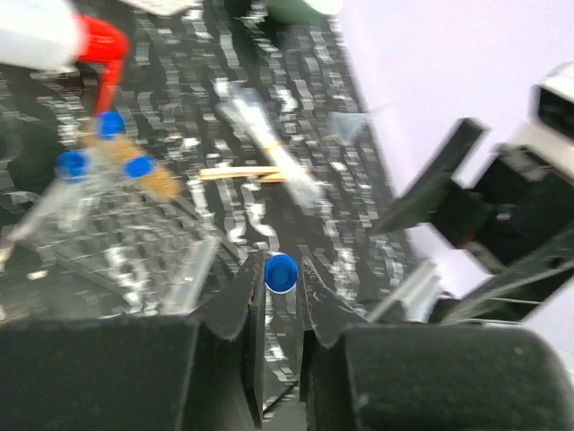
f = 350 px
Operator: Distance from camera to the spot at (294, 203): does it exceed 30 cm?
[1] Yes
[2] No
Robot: 1
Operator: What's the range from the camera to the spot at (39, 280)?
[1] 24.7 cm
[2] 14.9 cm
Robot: 1
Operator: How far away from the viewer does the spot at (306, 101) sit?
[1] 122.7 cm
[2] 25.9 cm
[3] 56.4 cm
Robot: 3
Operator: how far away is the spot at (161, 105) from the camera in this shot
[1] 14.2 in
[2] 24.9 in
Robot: 1
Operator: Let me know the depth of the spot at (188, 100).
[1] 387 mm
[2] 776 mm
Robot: 1
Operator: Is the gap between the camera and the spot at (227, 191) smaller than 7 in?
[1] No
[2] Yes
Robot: 1
